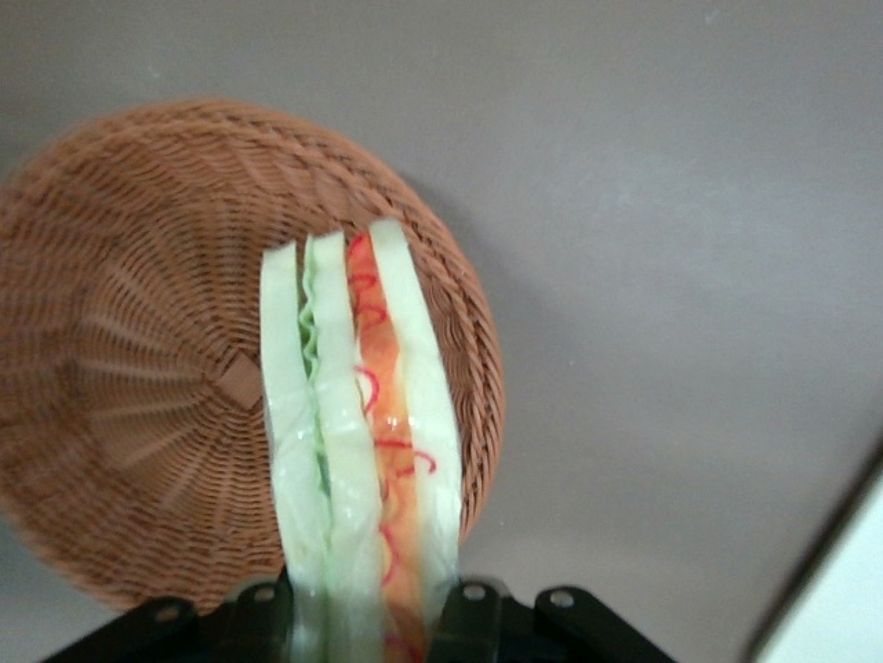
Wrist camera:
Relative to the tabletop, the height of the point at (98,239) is 1.6 centimeters.
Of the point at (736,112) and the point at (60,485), the point at (736,112) is lower.
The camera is 30.7 centimeters above the tabletop.
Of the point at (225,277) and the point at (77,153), the point at (77,153) is higher.
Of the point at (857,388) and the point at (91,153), the point at (91,153) is higher.
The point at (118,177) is 3.2 centimeters above the tabletop.
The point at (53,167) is 4.6 centimeters above the tabletop.
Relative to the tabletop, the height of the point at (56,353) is 1.8 centimeters.
